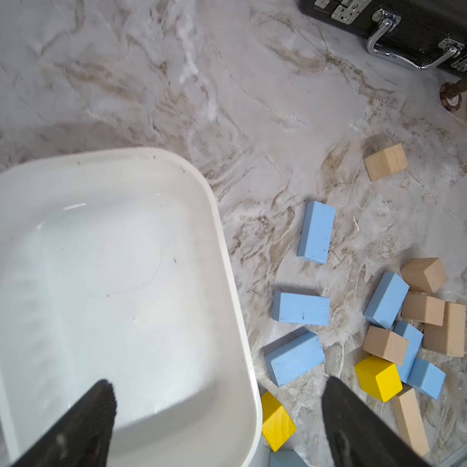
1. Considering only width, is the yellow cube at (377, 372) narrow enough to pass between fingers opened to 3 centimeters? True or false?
False
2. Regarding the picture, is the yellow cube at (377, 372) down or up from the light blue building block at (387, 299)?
Down
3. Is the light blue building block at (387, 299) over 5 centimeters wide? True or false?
False
